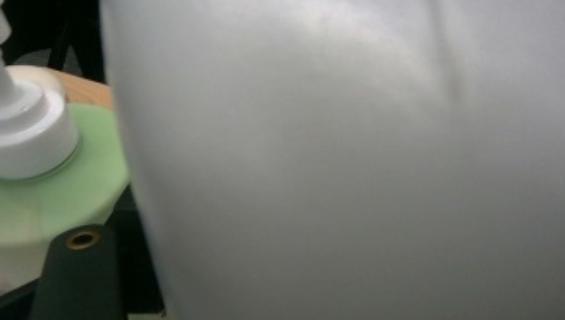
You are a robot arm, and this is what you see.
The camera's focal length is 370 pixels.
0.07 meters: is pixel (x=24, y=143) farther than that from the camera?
yes
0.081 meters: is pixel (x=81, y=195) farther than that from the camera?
yes
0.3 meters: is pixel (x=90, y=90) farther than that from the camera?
yes
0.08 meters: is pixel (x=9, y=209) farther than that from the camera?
yes
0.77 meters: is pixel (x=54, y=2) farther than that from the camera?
yes
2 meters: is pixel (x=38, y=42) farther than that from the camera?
no
